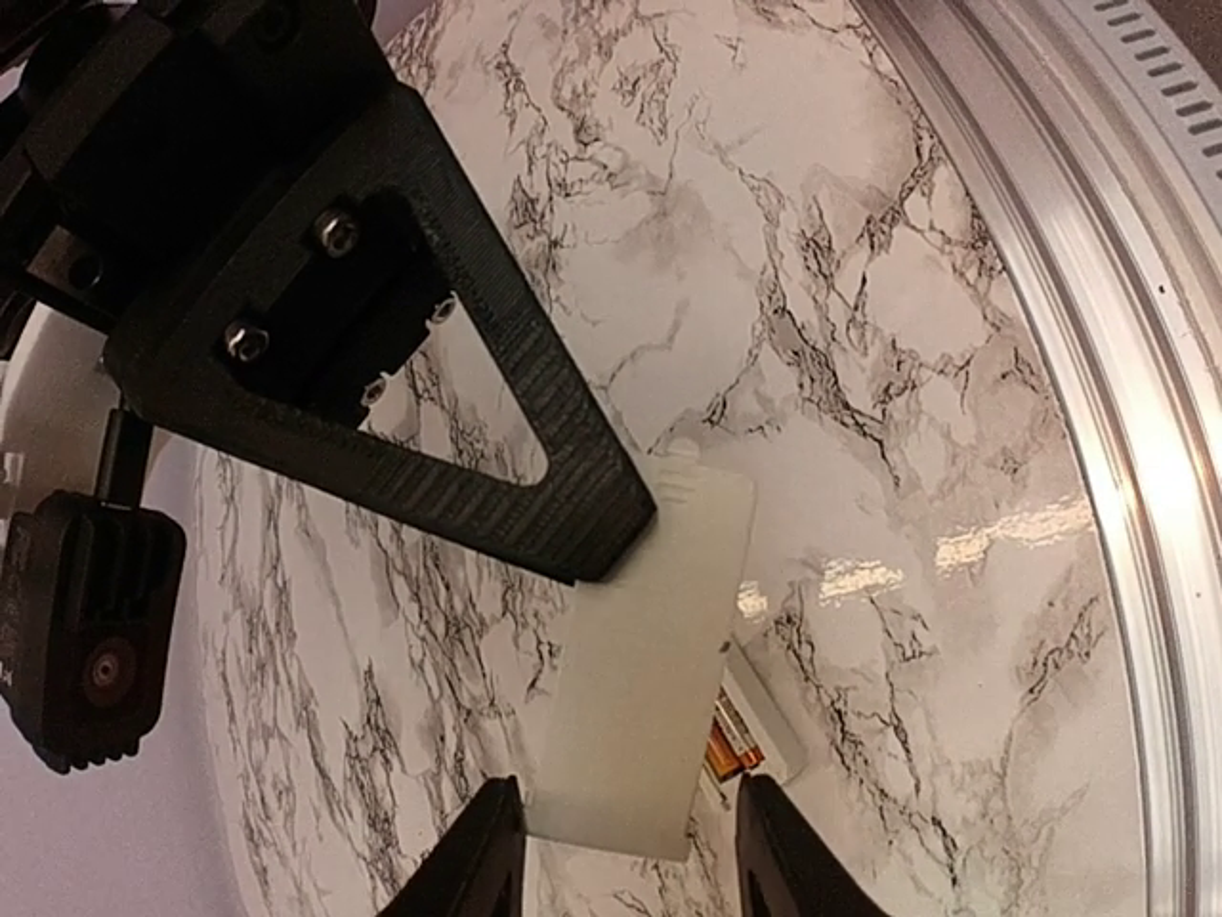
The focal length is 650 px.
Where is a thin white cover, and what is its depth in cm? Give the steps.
Pixel: (640, 650)
Opposite edges: (568, 638), (722, 669)
Apparent size = √((722 - 568)² + (669 - 638)²) = 157 px
Real size ≈ 2.2 cm
Distance = focal length · real size / apparent size = 650 · 2.2 / 157 = 9.1 cm
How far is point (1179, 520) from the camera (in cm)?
15.7
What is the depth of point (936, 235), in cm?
21.7
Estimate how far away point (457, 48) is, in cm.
42.6
